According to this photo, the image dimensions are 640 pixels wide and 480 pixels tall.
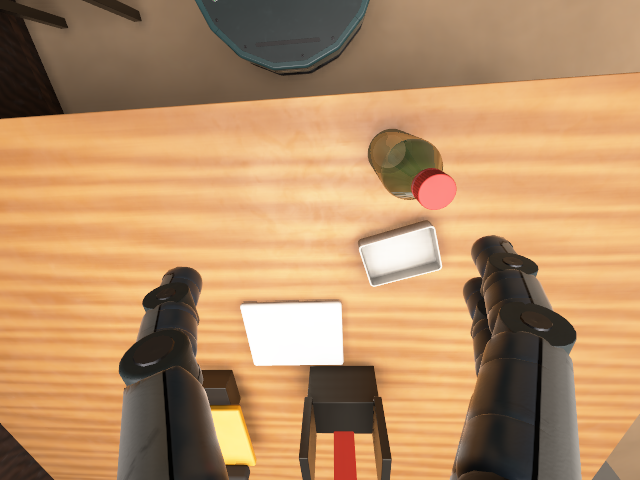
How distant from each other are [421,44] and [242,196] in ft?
3.091

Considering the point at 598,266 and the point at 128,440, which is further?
the point at 598,266

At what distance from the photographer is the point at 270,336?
59.6cm

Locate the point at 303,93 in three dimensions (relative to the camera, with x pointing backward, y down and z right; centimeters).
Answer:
(-106.4, -56.6, -6.4)

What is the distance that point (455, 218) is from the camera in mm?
474

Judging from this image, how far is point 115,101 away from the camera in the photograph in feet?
3.622

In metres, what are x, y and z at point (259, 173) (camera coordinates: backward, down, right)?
(-0.454, -0.110, -0.100)

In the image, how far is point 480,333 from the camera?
0.298 feet

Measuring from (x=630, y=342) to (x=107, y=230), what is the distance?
3.540 feet

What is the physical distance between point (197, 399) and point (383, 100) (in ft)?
1.407

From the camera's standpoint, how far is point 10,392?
0.748m

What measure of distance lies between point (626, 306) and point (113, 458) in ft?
4.679

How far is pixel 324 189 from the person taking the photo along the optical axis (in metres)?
0.461

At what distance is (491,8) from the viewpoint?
928 millimetres

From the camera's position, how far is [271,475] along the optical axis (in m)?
0.886

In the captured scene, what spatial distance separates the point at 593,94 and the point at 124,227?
776 millimetres

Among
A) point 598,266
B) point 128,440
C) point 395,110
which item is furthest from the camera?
point 598,266

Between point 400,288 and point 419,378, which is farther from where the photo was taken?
point 419,378

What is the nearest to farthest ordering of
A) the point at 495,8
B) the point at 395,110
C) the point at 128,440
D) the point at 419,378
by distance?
the point at 128,440 → the point at 395,110 → the point at 419,378 → the point at 495,8

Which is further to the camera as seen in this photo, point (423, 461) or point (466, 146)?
point (423, 461)

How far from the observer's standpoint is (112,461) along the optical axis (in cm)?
88.9

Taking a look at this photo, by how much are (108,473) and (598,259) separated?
1491 millimetres

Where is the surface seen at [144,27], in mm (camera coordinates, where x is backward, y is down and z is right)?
(-991, -766, -632)
